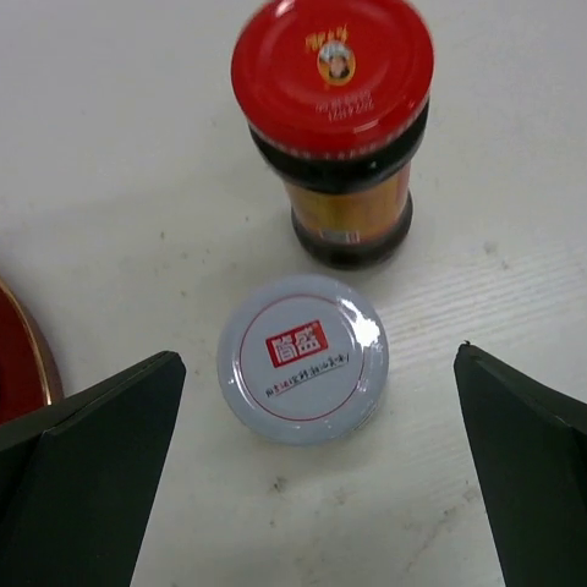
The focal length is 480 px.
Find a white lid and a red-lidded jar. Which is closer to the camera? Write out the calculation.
White lid: at (302, 351), depth ≈ 17.3 cm
Red-lidded jar: at (333, 76), depth ≈ 15.2 cm
Compare the depths: 15.2 < 17.3
Closer: red-lidded jar
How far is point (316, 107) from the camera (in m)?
0.150
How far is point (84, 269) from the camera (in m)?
0.291
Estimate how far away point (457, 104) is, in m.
0.296
